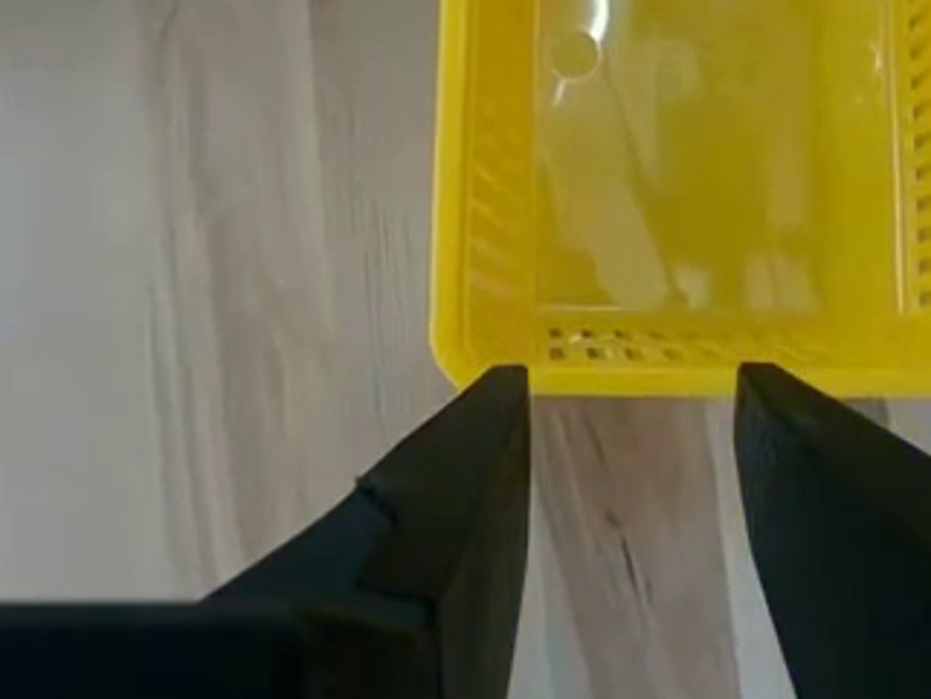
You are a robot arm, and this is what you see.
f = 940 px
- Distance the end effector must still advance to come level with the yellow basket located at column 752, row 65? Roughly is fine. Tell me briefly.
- 0.14 metres from the fingertips.
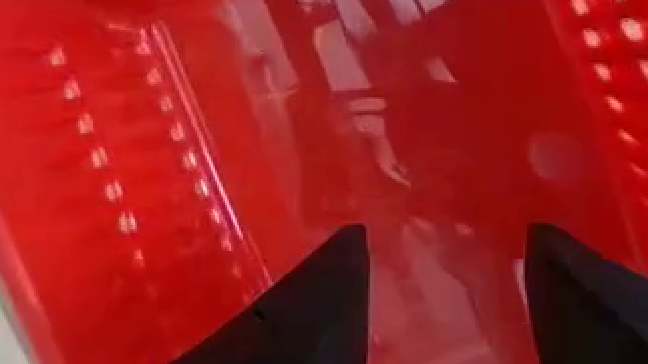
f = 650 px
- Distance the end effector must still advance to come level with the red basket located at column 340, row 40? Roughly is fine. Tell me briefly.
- 0.06 metres from the fingertips.
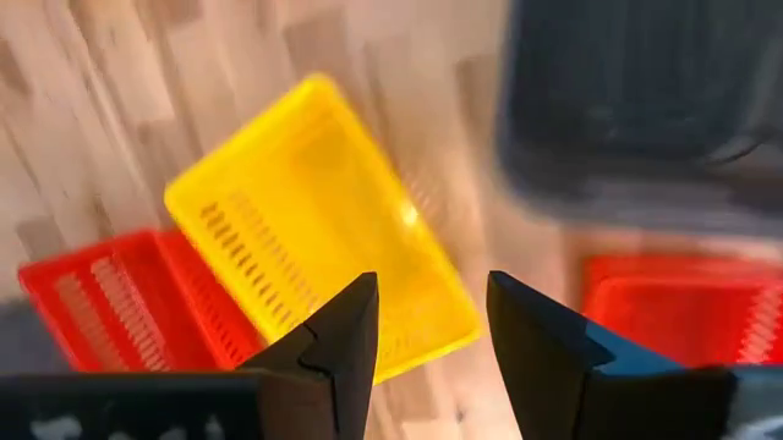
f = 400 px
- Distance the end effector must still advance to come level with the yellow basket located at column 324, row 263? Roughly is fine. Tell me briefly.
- 0.15 metres from the fingertips.
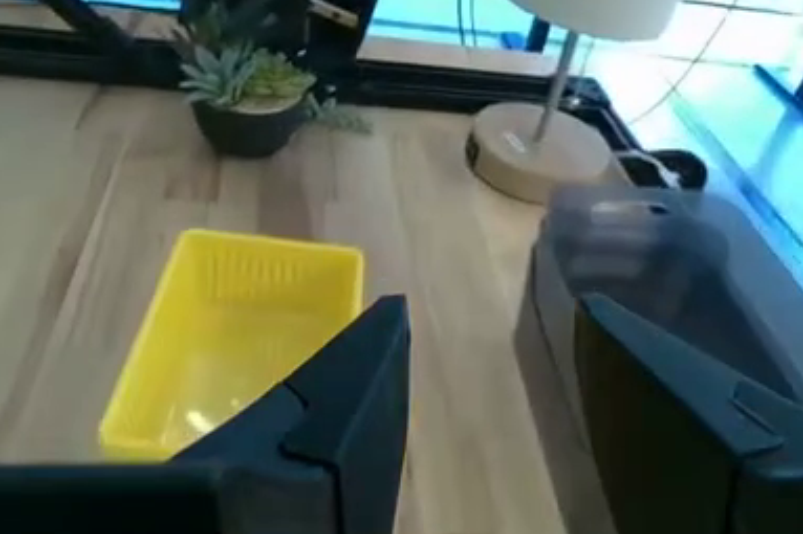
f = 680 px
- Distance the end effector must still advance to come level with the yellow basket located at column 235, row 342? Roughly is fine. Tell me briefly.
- 0.29 metres from the fingertips.
